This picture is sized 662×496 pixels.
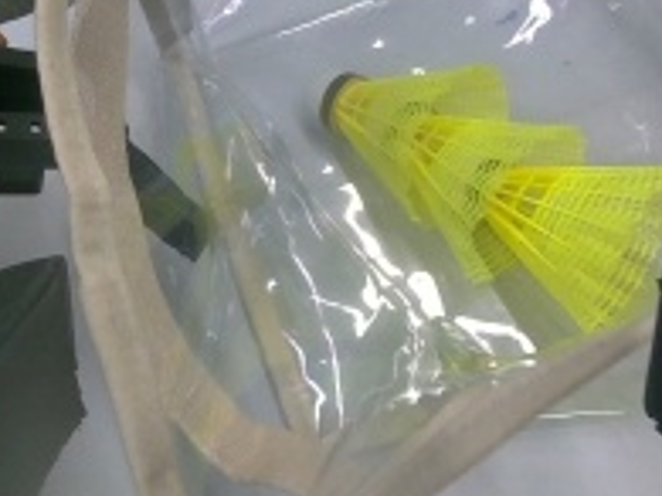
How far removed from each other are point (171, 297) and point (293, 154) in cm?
8.2

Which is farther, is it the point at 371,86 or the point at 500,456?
the point at 371,86

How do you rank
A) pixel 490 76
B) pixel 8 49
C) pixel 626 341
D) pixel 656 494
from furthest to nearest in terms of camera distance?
pixel 490 76, pixel 656 494, pixel 8 49, pixel 626 341

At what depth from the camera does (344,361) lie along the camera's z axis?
0.28m

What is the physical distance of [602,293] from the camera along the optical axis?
10.13 inches

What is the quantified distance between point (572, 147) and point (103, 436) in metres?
0.20

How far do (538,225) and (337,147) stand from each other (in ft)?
0.33

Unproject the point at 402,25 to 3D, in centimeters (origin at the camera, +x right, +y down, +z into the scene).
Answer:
(3.4, -10.6, 35.3)

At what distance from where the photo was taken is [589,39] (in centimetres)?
33.9

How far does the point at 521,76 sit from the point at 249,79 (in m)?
0.12

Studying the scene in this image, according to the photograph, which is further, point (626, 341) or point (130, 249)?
point (130, 249)

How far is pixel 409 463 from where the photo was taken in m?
0.13

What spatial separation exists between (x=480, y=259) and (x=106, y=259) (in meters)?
0.17

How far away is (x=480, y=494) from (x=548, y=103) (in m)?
0.17

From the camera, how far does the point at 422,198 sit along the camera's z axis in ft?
0.91

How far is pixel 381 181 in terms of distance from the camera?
1.026 feet

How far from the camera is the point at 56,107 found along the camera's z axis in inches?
5.84

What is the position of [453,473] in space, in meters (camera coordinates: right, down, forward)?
(0.020, 0.037, 0.123)

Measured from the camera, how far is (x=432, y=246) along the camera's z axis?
296mm

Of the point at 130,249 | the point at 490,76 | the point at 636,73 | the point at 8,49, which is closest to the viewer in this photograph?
the point at 130,249

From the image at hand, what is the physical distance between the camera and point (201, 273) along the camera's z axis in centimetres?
30.4

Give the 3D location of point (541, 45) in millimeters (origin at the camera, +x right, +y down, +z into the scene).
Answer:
(95, -92, 340)

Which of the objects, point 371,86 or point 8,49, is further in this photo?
point 371,86
